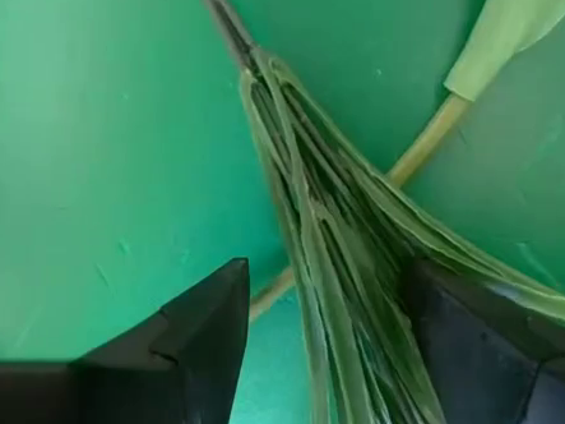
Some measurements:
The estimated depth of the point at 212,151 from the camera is 10.7 cm.
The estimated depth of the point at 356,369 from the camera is 9.7 cm.
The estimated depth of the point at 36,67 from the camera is 11.5 cm.
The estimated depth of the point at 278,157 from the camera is 10.1 cm.
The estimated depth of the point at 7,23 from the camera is 11.5 cm.
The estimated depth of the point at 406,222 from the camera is 9.6 cm.
